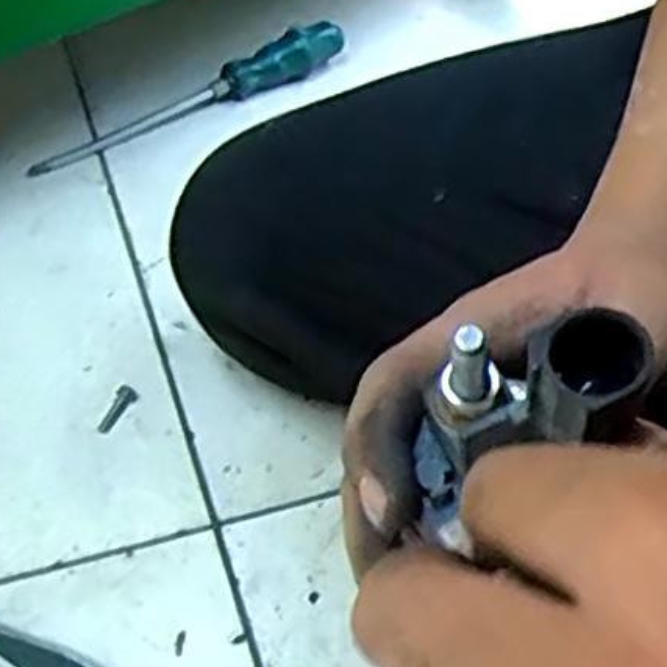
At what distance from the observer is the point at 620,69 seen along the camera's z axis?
0.446 m

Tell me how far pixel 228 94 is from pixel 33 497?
346 millimetres

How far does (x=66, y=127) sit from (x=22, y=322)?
7.35 inches

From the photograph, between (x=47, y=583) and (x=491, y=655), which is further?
(x=47, y=583)

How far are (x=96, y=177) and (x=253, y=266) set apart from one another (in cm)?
24.7

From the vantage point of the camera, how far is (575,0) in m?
0.984

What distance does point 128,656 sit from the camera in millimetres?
404

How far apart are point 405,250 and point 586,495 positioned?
34.2 cm

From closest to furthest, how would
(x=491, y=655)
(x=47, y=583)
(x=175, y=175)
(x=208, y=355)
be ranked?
(x=491, y=655), (x=47, y=583), (x=208, y=355), (x=175, y=175)

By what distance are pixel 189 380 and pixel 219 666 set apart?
0.167m

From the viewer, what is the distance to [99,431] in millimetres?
490

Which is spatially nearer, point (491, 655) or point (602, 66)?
point (491, 655)

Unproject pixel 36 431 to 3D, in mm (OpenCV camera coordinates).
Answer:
(-148, 50, 486)

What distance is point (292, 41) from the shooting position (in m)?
0.713

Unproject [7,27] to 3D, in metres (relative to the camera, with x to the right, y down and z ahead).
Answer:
(-0.164, -0.153, 0.512)

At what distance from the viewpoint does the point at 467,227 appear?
45.9 cm

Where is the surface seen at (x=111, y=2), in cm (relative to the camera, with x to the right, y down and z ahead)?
(-12.1, -18.2, 55.6)

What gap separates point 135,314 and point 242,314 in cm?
13.4

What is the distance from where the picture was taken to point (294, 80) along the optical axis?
0.723 m

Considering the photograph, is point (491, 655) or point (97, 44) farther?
point (97, 44)

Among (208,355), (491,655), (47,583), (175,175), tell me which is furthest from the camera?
(175,175)

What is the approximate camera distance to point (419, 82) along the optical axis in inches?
17.76

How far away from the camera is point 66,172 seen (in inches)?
25.27
